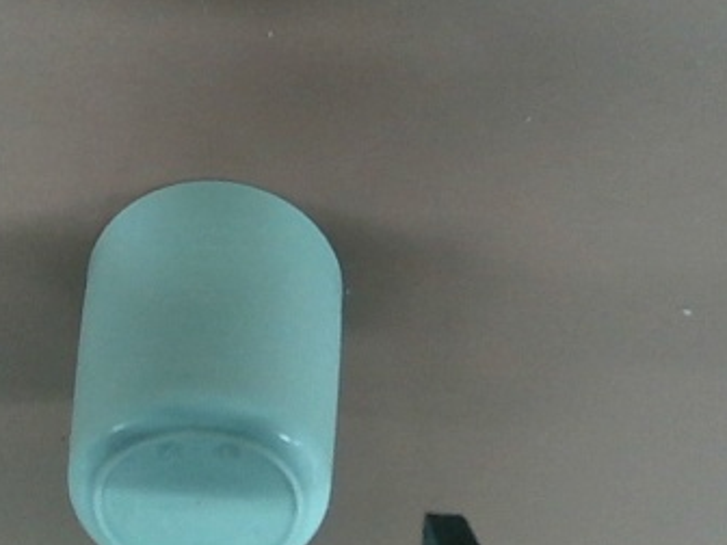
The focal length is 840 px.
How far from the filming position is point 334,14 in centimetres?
20.7

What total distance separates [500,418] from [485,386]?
0.049ft

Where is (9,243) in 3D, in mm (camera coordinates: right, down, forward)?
(-101, -8, 228)

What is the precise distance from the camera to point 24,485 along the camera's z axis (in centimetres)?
27.6

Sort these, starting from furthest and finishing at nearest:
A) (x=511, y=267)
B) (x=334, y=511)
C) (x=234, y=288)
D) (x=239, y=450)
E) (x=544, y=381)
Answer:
(x=334, y=511), (x=544, y=381), (x=511, y=267), (x=234, y=288), (x=239, y=450)

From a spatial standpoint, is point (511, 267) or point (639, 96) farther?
point (511, 267)

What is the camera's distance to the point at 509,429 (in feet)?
0.93

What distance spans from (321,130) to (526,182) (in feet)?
0.19

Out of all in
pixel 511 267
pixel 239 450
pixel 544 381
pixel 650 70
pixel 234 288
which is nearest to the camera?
pixel 239 450

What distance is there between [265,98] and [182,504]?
0.339ft

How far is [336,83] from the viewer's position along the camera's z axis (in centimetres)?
21.6

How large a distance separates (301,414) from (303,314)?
0.108 ft

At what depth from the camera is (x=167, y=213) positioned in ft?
0.72

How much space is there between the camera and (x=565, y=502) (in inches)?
11.98

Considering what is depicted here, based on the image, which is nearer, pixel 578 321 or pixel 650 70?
pixel 650 70

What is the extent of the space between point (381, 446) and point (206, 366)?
120 millimetres

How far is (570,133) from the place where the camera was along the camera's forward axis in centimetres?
23.1

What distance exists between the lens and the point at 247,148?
223mm

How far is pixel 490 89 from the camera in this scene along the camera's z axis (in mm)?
222

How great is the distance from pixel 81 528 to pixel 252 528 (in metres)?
0.13

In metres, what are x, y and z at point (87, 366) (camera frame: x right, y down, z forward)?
(-0.064, 0.022, 0.190)

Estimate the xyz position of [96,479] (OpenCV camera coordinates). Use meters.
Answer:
(-0.057, 0.044, 0.173)

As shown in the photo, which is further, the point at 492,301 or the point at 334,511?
the point at 334,511
